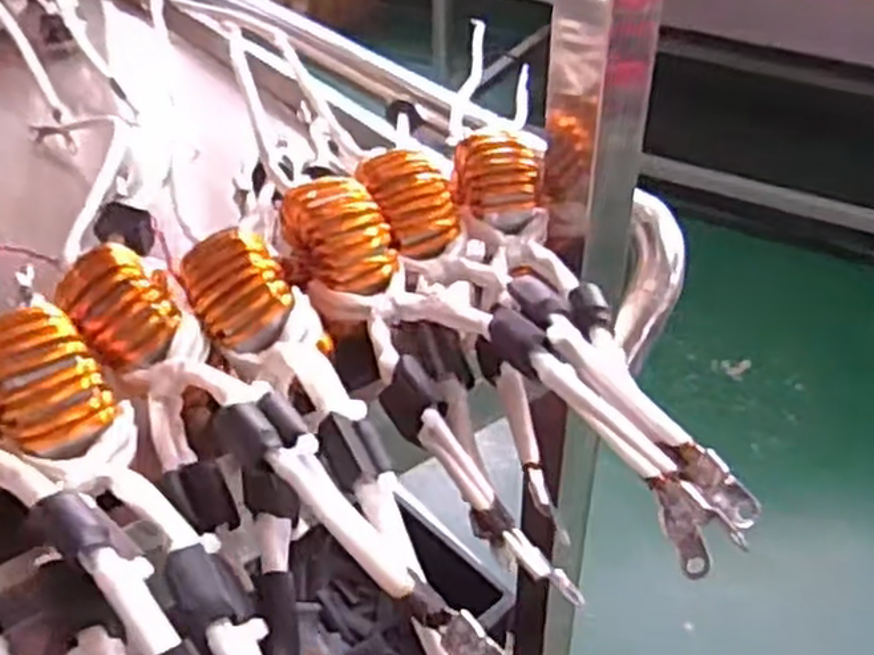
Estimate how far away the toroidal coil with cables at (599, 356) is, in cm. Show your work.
Edge pixels: (454, 150), (709, 573)
True size: about 22.9 cm
Apparent size = sqrt((709 - 454)^2 + (573 - 150)^2) = 494 px
Focal length: about 900 px
Depth = focal length * true size / apparent size = 900 * 22.9 / 494 = 41.7 cm
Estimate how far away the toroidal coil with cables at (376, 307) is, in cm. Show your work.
Edge pixels: (292, 183), (583, 600)
True size: about 23.0 cm
Apparent size = sqrt((583 - 292)^2 + (600 - 183)^2) = 508 px
Depth = focal length * true size / apparent size = 900 * 23.0 / 508 = 40.7 cm
